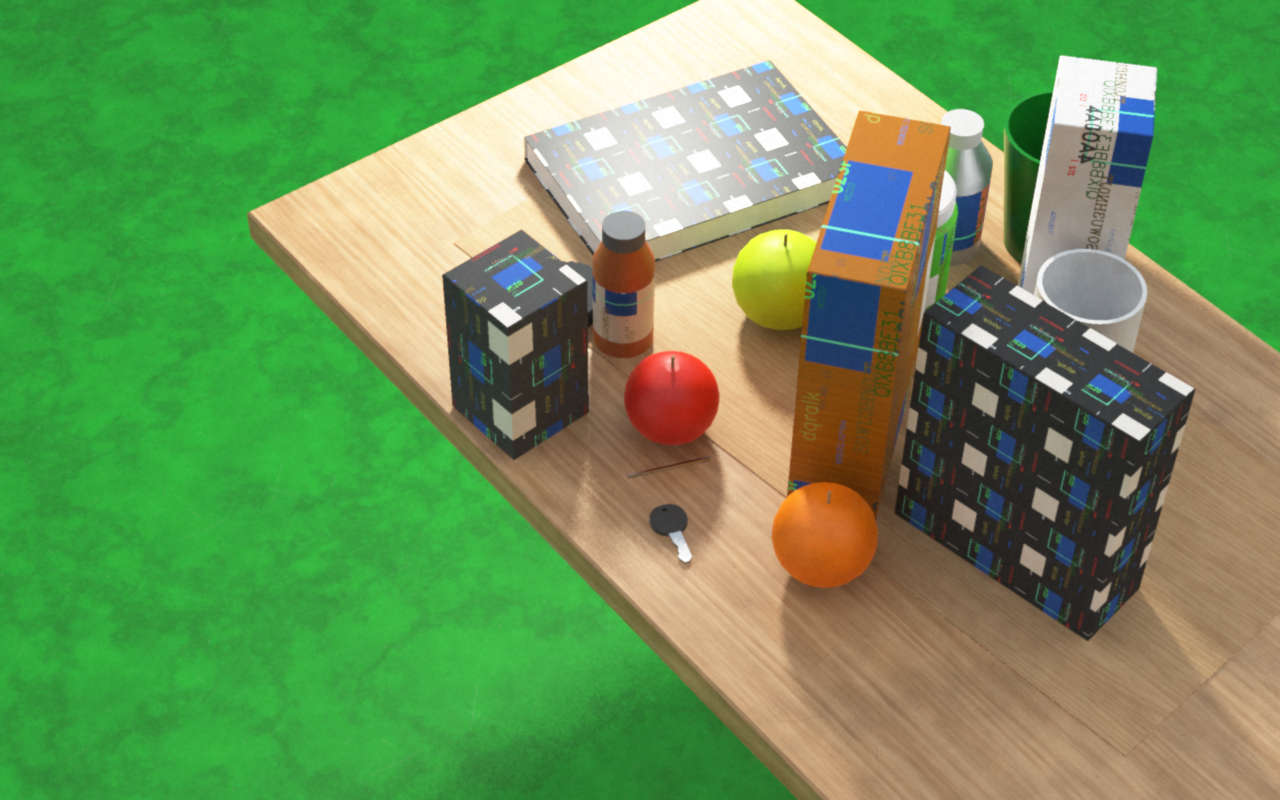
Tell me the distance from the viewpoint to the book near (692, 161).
5.4 ft
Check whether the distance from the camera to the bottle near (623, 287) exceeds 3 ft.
yes
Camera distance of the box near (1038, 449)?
4.3 ft
